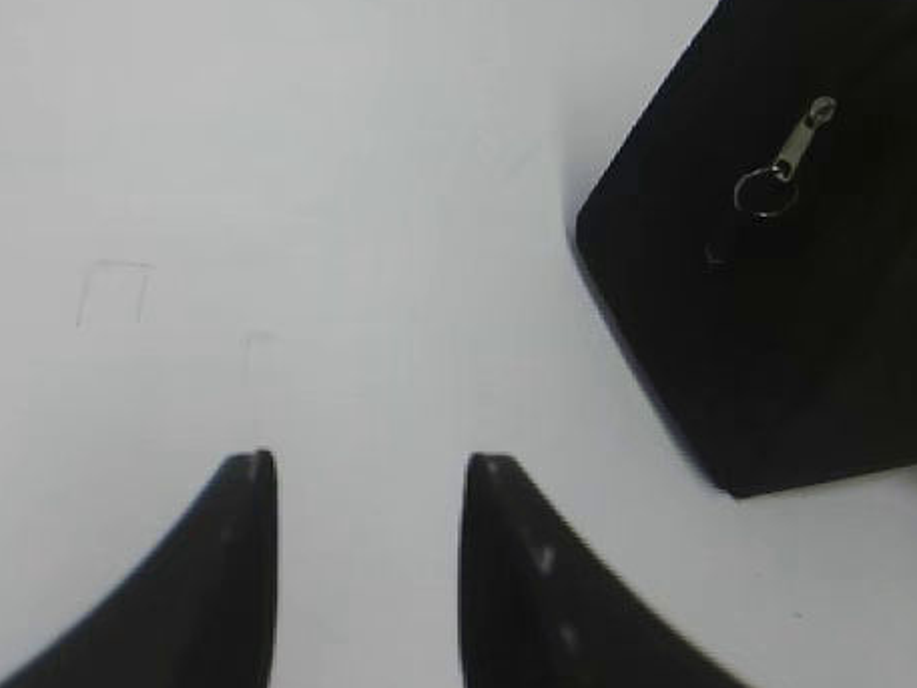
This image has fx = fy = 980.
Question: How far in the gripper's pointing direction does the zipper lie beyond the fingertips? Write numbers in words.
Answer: twenty-five centimetres

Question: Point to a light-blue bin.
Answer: no light-blue bin in view

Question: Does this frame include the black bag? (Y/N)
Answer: Y

